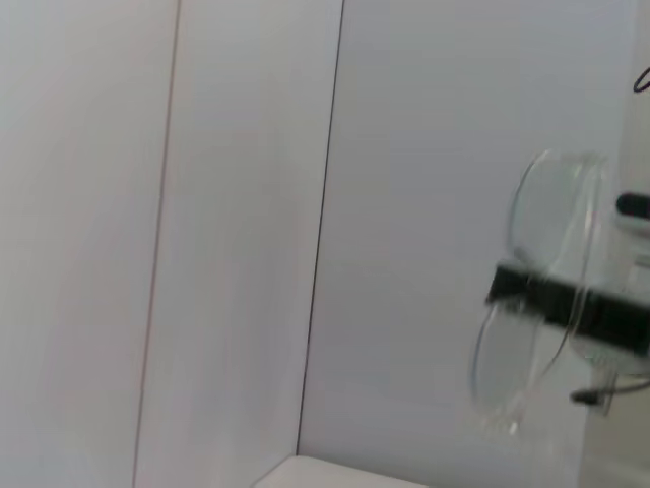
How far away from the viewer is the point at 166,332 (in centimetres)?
53.0

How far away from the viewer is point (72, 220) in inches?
16.15

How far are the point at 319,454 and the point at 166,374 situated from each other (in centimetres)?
38.3

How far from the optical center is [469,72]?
0.792 m

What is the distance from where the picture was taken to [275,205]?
70.6 cm

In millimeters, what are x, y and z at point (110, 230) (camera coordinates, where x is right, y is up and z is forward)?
(-149, 12, 447)

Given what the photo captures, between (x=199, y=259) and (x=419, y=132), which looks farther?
(x=419, y=132)

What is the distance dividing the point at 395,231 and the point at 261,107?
26.9 centimetres

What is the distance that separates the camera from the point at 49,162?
38.5 centimetres

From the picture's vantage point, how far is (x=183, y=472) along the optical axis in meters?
0.587

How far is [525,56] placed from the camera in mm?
778

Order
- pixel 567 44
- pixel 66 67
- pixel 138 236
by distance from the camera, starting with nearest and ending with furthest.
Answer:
pixel 66 67, pixel 138 236, pixel 567 44

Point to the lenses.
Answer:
[550, 219]

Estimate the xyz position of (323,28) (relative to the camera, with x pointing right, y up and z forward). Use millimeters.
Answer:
(6, 271, 773)

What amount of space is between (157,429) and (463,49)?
1.900ft

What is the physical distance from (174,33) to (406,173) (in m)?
0.407

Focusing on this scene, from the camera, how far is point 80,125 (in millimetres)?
405

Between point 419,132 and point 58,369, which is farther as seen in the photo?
point 419,132
